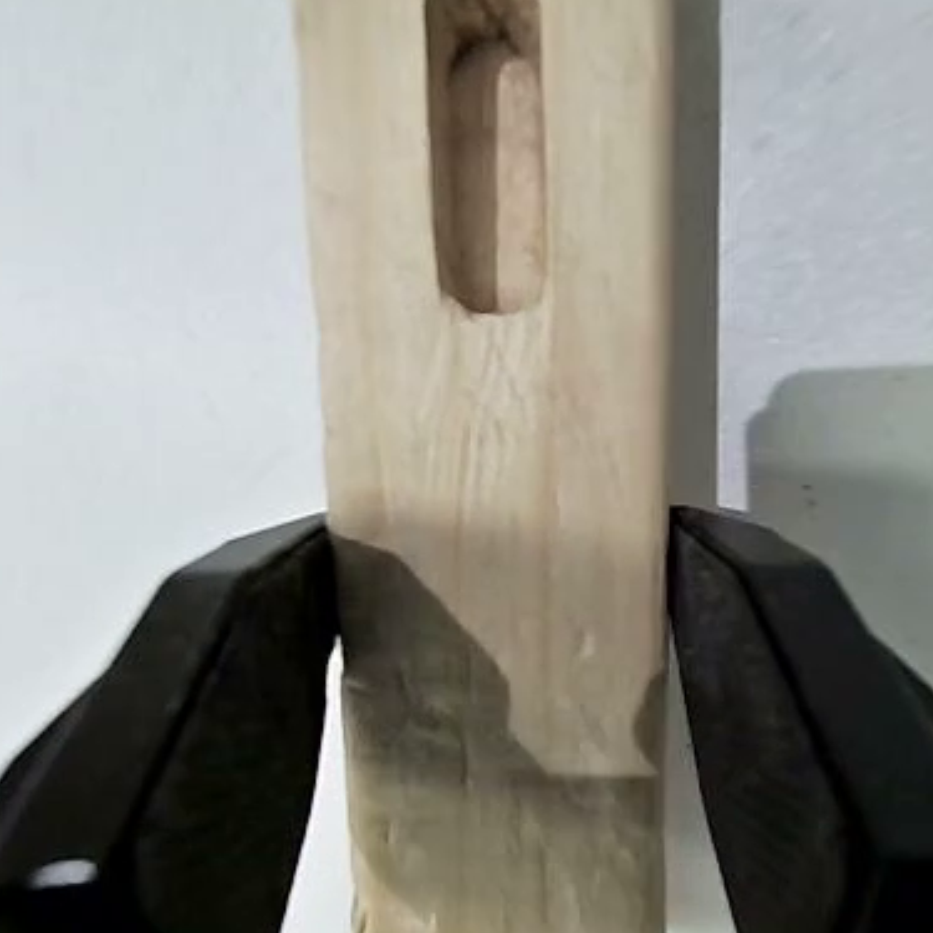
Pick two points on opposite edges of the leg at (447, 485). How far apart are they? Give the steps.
Physical span ≈ 3.9 cm
Edge pixels: (327, 485), (665, 485)
Span in the image = 665 - 327 = 338 px
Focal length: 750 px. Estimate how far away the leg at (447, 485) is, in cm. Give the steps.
Depth = focal length * physical span / span in the image = 750 * 3.9 / 338 = 8.7 cm
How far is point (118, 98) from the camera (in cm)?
11.9
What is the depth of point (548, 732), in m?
0.088
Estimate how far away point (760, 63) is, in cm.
9.2
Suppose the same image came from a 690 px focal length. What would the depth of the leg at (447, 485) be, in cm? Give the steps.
Depth = focal length * physical span / span in the image = 690 * 3.9 / 338 = 8.0 cm
